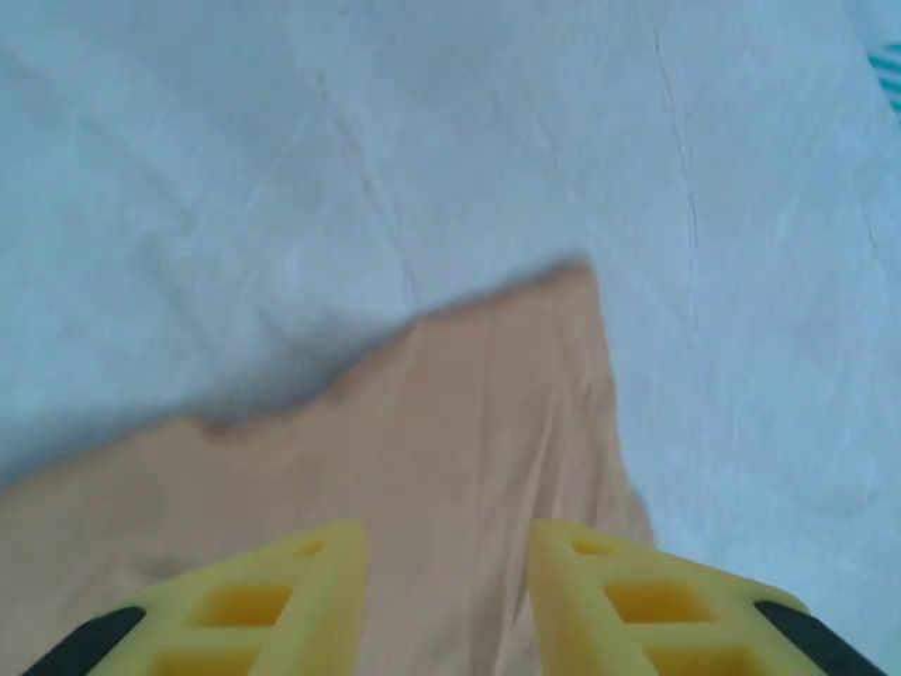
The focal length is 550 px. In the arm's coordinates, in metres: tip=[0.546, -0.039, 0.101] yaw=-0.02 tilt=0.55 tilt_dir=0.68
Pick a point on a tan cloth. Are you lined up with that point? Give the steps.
Tan cloth: at (479, 409)
Spot straight below the gripper: (336, 437)
Error right in the image ≈ 0.046 m
Error up in the image ≈ 0.004 m
Image right, in the arm's axes = (cos(yaw), sin(yaw)) = (cos(-0.02), sin(-0.02)) = (1.000, -0.020)
Image up, in the arm's axes = (-sin(yaw), cos(yaw)) = (0.020, 1.000)
Move = error right * image right + error up * image up = 0.046 * (1.000, -0.020) + 0.004 * (0.020, 1.000) = (0.046, 0.003) m
New position = tip + move = (0.546, -0.039) + (0.046, 0.003) = (0.592, -0.036) m
Distance to move = sqrt(0.046^2 + 0.003^2) = 0.046 m
Lined up (within 0.02 m)? 0.046 >= 0.02, so no
